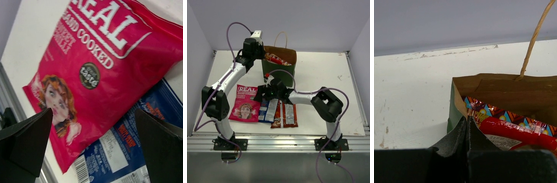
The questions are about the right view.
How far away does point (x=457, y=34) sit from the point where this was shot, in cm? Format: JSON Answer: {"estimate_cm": 43.6}
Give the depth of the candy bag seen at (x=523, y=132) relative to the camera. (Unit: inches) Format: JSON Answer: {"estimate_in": 7.4}
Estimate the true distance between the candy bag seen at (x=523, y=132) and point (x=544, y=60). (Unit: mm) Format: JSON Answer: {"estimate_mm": 401}
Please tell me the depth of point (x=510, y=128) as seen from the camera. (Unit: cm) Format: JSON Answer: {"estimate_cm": 18.7}
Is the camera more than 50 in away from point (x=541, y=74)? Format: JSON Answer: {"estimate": false}
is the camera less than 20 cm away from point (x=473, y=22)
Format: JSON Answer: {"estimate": false}
